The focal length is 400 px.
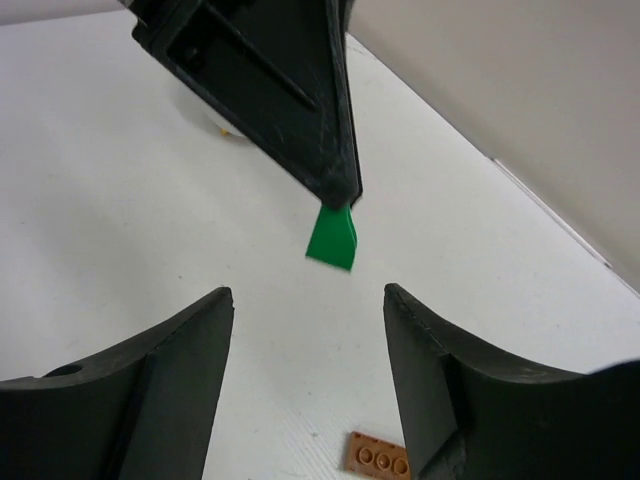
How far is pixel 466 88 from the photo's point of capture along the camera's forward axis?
2.043 feet

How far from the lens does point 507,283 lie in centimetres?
48.3

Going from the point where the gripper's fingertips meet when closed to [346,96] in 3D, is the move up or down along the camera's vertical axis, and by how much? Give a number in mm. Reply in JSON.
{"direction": "up", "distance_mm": 70}

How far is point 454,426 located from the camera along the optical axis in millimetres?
72

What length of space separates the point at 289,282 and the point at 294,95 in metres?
0.296

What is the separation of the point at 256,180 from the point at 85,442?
1.434 ft

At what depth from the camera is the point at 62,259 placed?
0.376 m

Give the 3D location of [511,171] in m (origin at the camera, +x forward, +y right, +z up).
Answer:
(0.615, 0.297, 0.112)

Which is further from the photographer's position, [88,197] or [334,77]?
[88,197]

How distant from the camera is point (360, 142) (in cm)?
56.1

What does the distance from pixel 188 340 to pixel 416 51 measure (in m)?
0.689

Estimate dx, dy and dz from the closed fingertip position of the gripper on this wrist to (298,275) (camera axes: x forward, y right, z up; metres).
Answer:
(0.275, -0.020, -0.016)

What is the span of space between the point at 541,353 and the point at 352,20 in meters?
0.641

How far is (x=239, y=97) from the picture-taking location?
0.454ft

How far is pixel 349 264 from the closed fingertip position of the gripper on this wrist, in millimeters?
20

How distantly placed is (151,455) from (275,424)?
28.6cm

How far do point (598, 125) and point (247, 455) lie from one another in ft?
1.837

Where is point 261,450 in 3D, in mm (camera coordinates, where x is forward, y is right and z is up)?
(327, -50, -173)

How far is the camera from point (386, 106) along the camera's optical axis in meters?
0.620

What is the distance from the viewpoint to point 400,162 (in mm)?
557

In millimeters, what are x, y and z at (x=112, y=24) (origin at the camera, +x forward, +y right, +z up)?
(579, -311, 324)

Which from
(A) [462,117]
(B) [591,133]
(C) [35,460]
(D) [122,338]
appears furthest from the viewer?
(A) [462,117]

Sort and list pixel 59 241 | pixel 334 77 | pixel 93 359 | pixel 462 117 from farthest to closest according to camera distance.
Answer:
pixel 462 117, pixel 59 241, pixel 334 77, pixel 93 359

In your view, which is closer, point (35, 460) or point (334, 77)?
point (35, 460)

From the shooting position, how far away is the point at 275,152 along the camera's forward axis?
0.460ft

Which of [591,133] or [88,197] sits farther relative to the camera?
[591,133]

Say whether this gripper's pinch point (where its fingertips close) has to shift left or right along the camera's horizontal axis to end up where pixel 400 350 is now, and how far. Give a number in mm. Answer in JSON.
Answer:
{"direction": "right", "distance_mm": 29}
